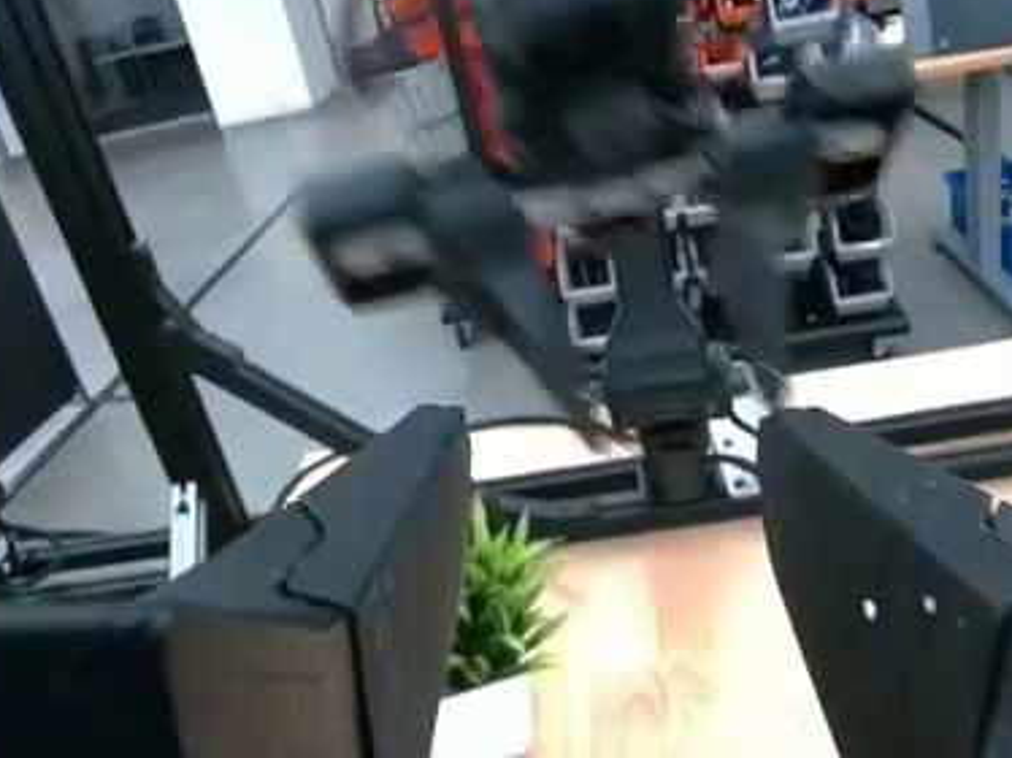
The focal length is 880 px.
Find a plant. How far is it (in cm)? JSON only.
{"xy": [504, 632], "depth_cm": 47.0}
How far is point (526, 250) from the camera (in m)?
0.246
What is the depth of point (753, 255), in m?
0.261
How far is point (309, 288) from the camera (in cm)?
378.3
